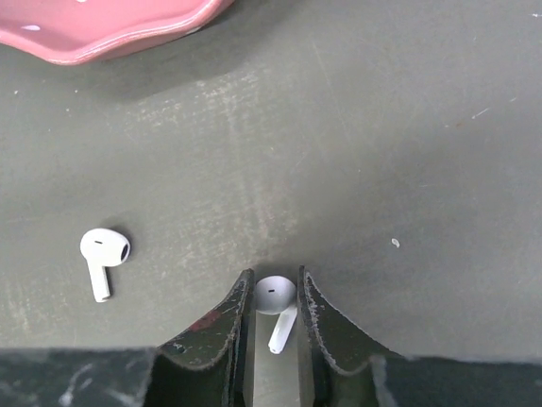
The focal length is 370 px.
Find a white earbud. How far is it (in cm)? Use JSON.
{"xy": [105, 247], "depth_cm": 15.1}
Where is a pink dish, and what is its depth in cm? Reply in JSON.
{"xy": [63, 32], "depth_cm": 14.6}
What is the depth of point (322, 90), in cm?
14.9
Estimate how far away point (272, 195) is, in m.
0.153
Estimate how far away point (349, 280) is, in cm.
15.1
